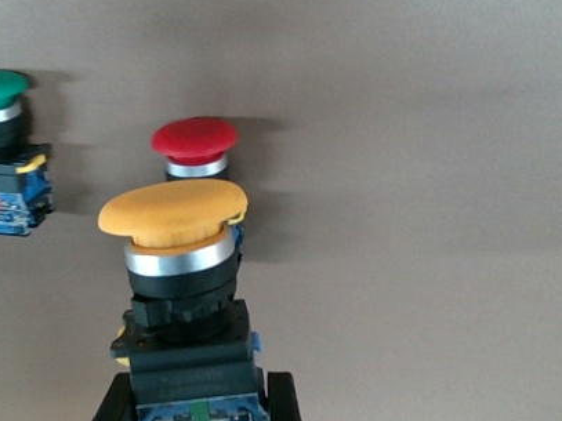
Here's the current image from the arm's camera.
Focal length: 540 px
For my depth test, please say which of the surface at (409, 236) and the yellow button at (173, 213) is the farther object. surface at (409, 236)
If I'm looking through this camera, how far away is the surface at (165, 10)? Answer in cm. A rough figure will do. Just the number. 24
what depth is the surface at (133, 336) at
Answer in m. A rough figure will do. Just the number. 0.15
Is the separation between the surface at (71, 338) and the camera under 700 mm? Yes
